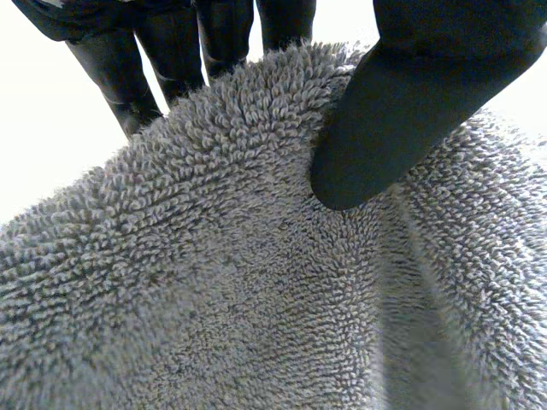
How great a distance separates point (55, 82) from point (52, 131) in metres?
0.08

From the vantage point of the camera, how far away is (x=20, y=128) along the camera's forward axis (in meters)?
0.51

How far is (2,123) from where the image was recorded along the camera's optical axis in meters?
0.50

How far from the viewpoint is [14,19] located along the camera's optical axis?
1.629ft

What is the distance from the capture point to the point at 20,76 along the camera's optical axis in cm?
50.4

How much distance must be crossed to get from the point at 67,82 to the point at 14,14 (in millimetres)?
109

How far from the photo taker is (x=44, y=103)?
52.0cm

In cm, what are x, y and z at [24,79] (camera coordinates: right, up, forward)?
(-38.0, 19.6, 50.6)

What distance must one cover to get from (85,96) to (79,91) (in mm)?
10

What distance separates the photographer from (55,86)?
0.53 metres

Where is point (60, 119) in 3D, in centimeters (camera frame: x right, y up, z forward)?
(-34.2, 14.2, 53.1)

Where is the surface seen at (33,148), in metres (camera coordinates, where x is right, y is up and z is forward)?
(-0.374, 0.093, 0.517)

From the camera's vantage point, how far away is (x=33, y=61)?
0.51 meters

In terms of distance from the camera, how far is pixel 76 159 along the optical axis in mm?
546

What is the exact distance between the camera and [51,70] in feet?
1.71
